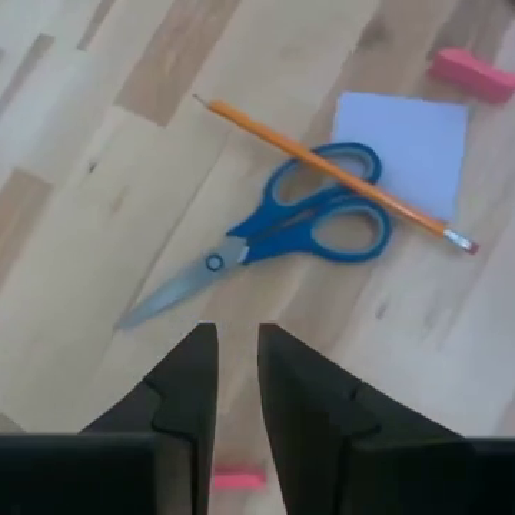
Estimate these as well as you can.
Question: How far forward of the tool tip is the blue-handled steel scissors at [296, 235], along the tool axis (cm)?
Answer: About 17.6 centimeters.

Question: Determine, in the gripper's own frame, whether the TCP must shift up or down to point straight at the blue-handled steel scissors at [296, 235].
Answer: The gripper should go down.

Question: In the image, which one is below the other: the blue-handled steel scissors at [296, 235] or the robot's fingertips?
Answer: In the image, the robot's fingertips are below the blue-handled steel scissors at [296, 235].

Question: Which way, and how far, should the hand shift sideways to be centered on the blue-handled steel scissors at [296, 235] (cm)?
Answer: Probably 5.2 centimeters to the right.

